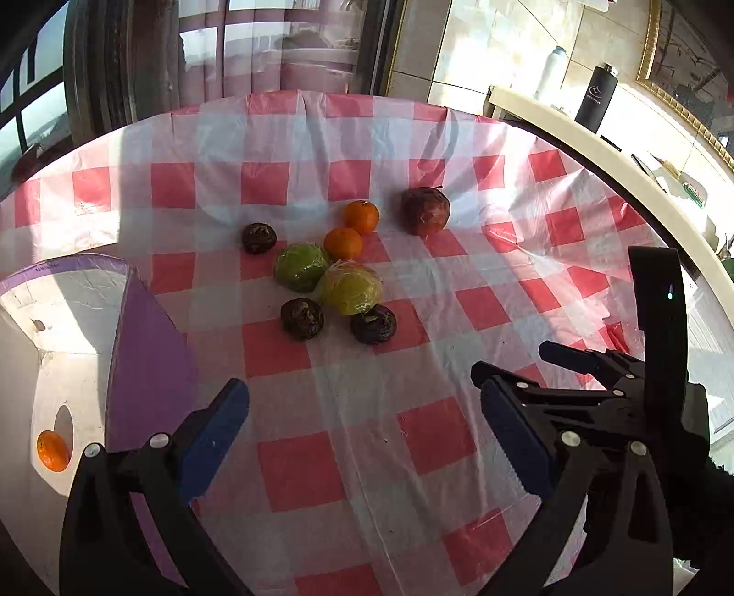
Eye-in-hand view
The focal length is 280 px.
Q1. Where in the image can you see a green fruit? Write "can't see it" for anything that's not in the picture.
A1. (300, 267)

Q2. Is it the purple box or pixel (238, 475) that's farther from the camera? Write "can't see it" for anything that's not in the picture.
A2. The farther one is pixel (238, 475).

